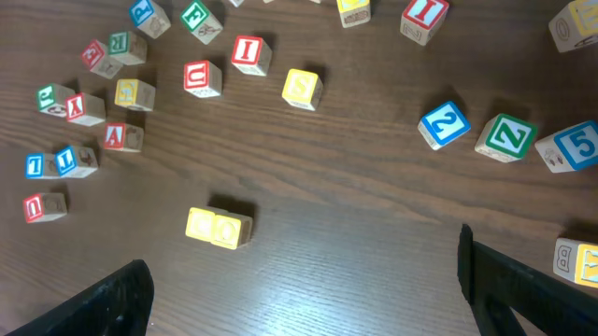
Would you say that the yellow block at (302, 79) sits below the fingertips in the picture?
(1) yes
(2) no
2
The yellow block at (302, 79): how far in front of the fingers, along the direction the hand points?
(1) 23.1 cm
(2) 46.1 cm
1
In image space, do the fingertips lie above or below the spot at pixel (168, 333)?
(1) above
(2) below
1
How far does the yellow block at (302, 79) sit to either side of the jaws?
0.4 cm to the right
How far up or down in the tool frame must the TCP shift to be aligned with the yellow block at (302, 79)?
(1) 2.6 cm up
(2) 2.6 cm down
1
